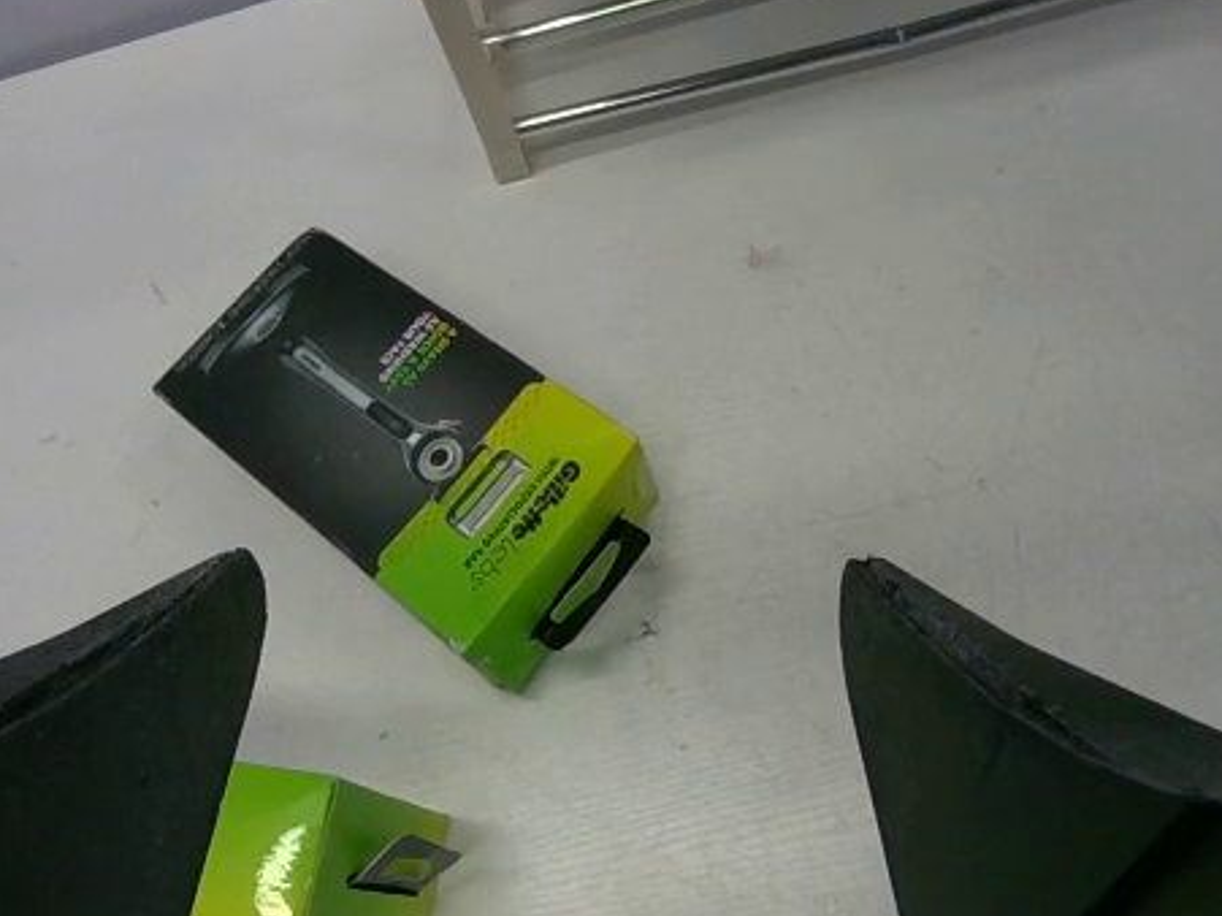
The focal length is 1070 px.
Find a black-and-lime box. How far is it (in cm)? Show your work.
Pixel: (491, 500)
Edge pixels: (336, 544), (504, 349)
Apparent size = √((504 − 336)² + (544 − 349)²) = 257 px
Actual size ≈ 9.5 cm
Depth = focal length × actual size / apparent size = 1070 × 9.5 / 257 = 39.6 cm
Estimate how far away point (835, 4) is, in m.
0.515
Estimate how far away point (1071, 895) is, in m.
0.080
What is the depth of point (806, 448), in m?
0.419
